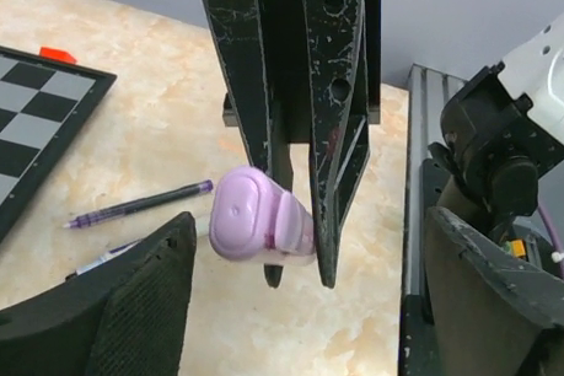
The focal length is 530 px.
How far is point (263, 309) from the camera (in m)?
0.38
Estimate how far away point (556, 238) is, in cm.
49.5
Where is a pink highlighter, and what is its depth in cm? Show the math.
Position in the image: (259, 216)
Edge pixels: (260, 262), (267, 178)
Size in the image = √((267 - 260)² + (262 - 178)²) = 84 px
Physical size ≈ 2.1 cm
Depth = focal length · physical size / size in the image = 530 · 2.1 / 84 = 13.2 cm
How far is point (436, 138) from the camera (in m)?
0.60
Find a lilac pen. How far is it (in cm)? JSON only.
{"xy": [202, 188], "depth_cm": 44.0}
